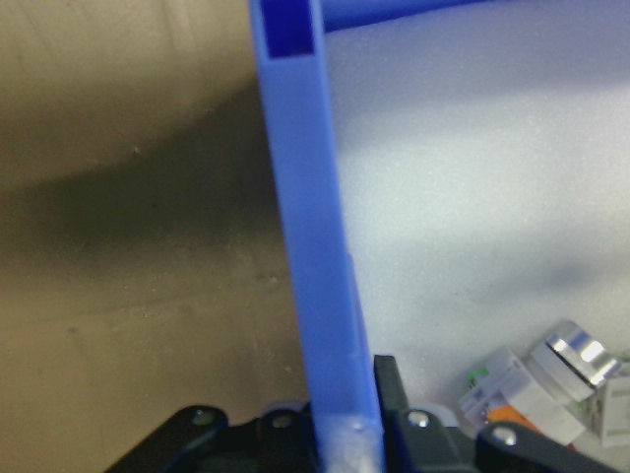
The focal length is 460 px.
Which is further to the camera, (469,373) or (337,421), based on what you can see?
(469,373)

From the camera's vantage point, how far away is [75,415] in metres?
0.210

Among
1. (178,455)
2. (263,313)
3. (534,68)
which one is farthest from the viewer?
(263,313)

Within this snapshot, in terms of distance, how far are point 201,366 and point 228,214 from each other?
72 mm

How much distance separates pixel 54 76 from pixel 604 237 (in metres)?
0.224

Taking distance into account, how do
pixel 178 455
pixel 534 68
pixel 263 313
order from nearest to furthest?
pixel 178 455 → pixel 534 68 → pixel 263 313

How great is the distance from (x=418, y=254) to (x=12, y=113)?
0.168 metres

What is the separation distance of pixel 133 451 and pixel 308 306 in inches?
2.08

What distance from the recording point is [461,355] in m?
0.196

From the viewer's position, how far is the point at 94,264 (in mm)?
193

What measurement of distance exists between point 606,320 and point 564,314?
20mm

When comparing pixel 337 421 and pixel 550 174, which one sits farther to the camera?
pixel 550 174

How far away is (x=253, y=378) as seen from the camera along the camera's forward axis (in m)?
0.212

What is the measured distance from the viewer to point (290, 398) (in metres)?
0.124

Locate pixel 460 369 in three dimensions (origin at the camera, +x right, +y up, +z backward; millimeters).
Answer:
(61, -57, -198)

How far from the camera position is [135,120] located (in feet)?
0.588

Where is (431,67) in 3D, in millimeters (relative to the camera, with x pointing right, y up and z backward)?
(40, 60, -162)

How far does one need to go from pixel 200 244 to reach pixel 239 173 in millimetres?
35

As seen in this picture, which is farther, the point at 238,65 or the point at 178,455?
the point at 238,65

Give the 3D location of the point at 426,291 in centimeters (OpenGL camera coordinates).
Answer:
(4.4, -2.2, -18.8)

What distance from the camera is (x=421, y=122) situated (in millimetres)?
168

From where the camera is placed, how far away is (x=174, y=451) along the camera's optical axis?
99 mm

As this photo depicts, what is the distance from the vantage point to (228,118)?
18.2cm
